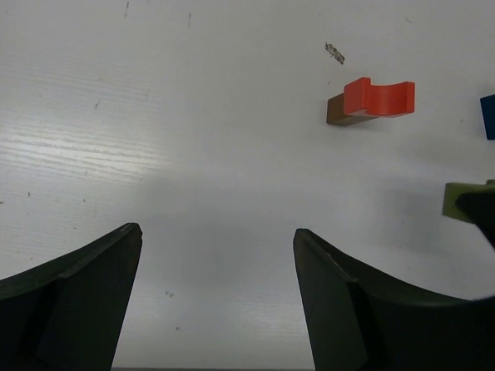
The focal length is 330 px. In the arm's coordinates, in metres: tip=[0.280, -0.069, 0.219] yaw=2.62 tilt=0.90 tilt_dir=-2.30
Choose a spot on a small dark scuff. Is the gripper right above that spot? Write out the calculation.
Small dark scuff: at (334, 53)
Going straight down, the gripper lands at: (174, 209)
Offset right in the image ≈ 0.187 m
Offset up in the image ≈ 0.186 m
Image right, in the arm's axes = (cos(yaw), sin(yaw)) = (cos(2.62), sin(2.62)) = (-0.867, 0.498)
Image up, in the arm's axes = (-sin(yaw), cos(yaw)) = (-0.498, -0.867)
Move = offset right × image right + offset up × image up = 0.187 × (-0.867, 0.498) + 0.186 × (-0.498, -0.867) = (-0.255, -0.068) m
New position = tip + move = (0.280, -0.069) + (-0.255, -0.068) = (0.025, -0.137) m
Length of the move = √((-0.255)² + (-0.068)²) = 0.264 m
Lined up (within 0.02 m)? 0.264 ≥ 0.02, so no
